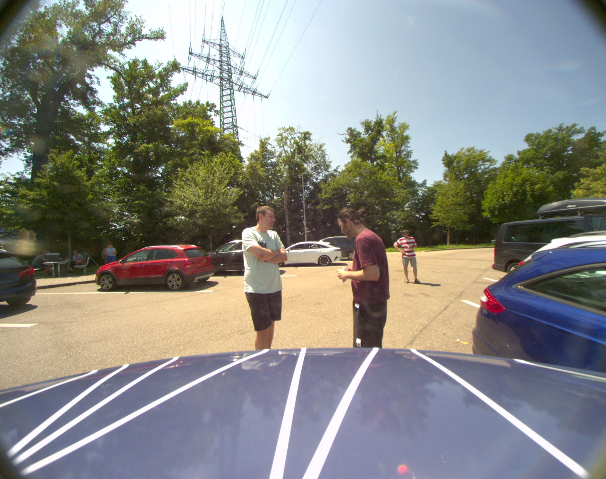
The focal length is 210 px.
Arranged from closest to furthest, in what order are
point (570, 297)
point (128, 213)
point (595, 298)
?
point (595, 298)
point (570, 297)
point (128, 213)

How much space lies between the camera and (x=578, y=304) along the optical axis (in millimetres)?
1266

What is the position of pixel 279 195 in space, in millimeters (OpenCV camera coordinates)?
(-3497, -6525, 29908)

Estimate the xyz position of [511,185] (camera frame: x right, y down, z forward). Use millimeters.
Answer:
(24009, -6498, 24623)

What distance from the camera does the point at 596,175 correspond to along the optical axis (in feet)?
46.1

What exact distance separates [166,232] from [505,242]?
2424 cm

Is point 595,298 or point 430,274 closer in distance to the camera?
point 595,298

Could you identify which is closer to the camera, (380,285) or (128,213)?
(380,285)

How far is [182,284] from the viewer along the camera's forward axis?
21.9 ft

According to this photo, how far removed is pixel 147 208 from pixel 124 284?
16.2 metres

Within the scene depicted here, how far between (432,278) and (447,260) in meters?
6.95

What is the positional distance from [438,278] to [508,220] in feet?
90.0

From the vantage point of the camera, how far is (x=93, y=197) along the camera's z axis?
12.3 m

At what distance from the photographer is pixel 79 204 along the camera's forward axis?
11.9 m

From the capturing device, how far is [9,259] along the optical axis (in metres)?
5.38

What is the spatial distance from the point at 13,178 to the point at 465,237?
55.7m

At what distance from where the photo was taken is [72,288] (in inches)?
324

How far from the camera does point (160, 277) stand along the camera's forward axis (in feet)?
22.3

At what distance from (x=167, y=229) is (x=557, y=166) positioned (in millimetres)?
72420

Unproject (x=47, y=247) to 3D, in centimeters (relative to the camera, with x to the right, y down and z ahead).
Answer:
(-1931, 39, 1599)

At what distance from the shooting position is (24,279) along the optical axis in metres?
5.45

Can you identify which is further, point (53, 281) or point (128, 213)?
point (128, 213)

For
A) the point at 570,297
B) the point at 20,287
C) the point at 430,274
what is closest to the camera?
the point at 570,297
